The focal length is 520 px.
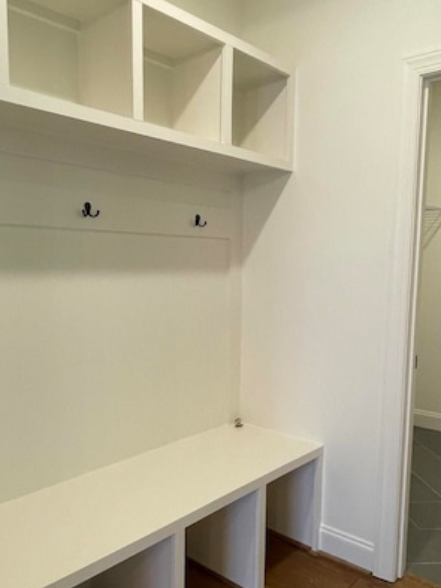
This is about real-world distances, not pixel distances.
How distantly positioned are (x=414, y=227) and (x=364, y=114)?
0.51m

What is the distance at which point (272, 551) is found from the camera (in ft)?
7.83

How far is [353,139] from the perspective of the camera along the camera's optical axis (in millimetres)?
2231

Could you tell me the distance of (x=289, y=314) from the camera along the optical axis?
8.02 feet

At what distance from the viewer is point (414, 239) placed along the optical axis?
211 centimetres

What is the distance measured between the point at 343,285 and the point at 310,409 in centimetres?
59

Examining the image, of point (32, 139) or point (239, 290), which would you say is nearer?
point (32, 139)

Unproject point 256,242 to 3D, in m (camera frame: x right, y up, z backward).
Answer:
(0.17, 0.24, -2.55)

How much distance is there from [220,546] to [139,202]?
4.81 feet

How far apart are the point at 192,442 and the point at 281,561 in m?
0.68

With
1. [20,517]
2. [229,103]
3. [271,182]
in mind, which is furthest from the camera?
[271,182]

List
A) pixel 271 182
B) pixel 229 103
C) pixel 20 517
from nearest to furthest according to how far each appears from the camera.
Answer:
1. pixel 20 517
2. pixel 229 103
3. pixel 271 182

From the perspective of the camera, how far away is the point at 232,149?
6.75 ft

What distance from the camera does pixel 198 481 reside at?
6.20 feet

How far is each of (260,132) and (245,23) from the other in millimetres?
528

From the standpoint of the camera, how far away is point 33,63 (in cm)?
176

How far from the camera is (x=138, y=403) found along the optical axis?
2.11m

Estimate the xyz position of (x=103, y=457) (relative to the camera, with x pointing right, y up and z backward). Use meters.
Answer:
(-0.46, -0.65, -1.98)

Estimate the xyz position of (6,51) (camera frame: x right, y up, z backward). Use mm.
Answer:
(-561, 629, -1366)

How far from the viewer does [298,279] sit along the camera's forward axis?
7.89ft

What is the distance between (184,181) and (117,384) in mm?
903
